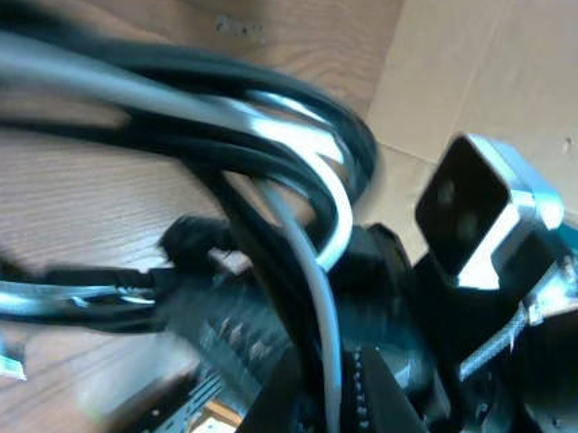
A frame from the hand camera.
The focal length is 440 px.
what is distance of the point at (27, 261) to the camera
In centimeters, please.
29.8 centimeters
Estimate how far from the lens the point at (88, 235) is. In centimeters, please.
33.5 centimeters
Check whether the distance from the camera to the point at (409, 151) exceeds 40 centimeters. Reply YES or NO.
YES
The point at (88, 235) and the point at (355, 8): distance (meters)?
0.471 meters
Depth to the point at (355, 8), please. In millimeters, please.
603 millimeters
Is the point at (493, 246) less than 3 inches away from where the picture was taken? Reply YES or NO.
NO
